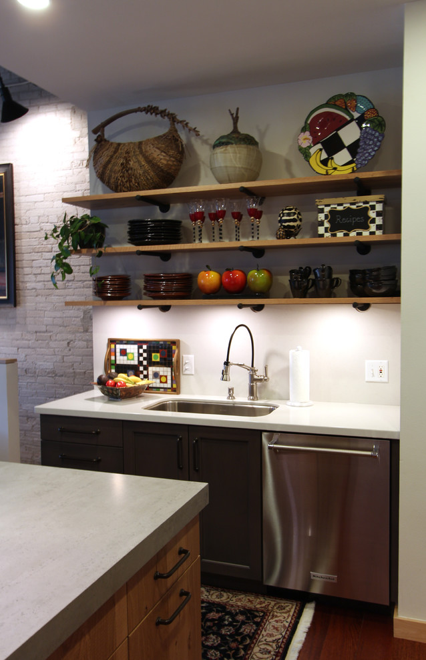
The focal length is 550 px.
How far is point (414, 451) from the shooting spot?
7.88ft

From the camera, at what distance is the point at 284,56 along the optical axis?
9.11 feet

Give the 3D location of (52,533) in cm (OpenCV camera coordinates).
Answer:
(-36, 46, 124)

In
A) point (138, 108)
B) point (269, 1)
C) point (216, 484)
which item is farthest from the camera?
point (138, 108)

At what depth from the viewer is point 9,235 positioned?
4969mm

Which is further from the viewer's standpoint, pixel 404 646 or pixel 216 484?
pixel 216 484

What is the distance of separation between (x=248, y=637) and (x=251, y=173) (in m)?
2.28

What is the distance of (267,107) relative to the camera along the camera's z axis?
10.4 feet

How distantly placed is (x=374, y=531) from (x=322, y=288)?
1198mm

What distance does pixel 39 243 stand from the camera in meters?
4.89

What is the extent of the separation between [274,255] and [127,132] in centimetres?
126

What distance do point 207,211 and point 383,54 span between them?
47.5 inches

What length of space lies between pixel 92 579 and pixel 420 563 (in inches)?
72.5

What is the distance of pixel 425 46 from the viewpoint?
2.30 m

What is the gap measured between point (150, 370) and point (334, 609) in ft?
5.50

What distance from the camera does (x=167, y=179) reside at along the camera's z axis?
128 inches

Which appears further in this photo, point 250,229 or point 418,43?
point 250,229

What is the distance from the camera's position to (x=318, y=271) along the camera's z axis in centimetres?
288

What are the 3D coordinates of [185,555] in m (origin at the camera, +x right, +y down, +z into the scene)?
(-0.07, 0.60, 1.48)

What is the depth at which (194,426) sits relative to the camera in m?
2.80

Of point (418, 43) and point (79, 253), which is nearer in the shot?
point (418, 43)

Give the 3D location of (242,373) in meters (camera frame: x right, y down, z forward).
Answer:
(0.17, 0.25, 3.27)

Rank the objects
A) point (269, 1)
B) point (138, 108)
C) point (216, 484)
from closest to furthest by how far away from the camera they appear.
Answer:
1. point (269, 1)
2. point (216, 484)
3. point (138, 108)
